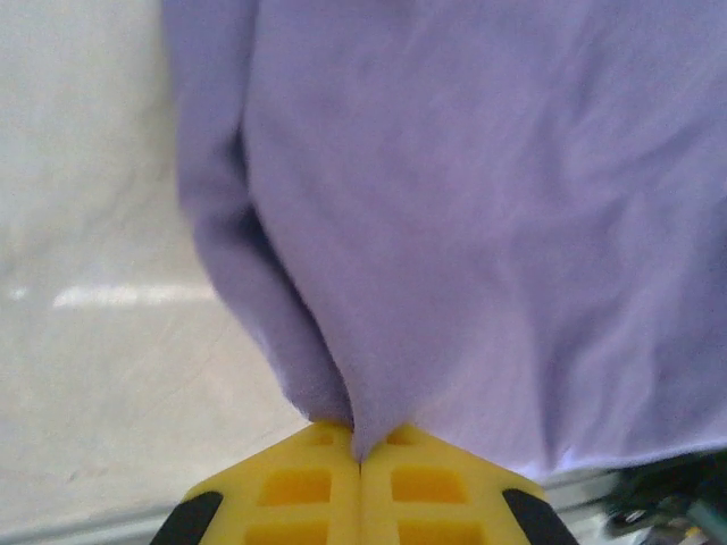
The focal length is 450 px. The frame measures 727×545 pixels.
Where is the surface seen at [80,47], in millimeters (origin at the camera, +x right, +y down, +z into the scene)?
(-80, -66, 127)

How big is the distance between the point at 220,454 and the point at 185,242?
10.3cm

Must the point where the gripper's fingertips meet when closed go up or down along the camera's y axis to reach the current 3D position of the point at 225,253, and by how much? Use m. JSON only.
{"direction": "up", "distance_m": 0.042}

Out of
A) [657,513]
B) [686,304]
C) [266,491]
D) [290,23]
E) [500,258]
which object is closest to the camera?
[266,491]

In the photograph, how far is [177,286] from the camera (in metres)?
0.165

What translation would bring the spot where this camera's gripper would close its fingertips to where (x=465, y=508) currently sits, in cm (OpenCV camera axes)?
(1.4, -0.4, -3.3)

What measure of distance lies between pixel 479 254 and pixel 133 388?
0.154m

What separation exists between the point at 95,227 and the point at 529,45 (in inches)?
6.68

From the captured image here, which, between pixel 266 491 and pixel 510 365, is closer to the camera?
pixel 266 491

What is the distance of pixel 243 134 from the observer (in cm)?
14.6

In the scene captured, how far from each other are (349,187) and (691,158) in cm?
18.0

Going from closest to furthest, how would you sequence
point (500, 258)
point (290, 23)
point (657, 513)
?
1. point (290, 23)
2. point (500, 258)
3. point (657, 513)

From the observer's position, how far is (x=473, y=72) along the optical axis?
0.534ft

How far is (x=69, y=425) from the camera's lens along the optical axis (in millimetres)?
172

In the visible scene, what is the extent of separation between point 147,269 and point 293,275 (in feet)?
0.180

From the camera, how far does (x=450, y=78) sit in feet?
0.530

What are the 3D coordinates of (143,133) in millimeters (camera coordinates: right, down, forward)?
(-68, -45, 142)

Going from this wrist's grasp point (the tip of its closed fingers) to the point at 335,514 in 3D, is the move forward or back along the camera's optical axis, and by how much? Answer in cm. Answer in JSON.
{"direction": "back", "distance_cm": 3.4}

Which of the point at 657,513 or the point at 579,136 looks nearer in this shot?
the point at 579,136

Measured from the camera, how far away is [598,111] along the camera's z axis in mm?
189

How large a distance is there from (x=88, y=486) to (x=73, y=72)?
16.1cm

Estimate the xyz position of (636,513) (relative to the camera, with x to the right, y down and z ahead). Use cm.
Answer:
(22.2, 19.1, 35.0)

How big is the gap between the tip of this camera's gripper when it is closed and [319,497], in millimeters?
22

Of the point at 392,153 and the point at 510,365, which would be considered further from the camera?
the point at 510,365

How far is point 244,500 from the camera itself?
6.2 cm

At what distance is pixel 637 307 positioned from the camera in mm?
238

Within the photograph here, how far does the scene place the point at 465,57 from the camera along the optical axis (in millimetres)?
160
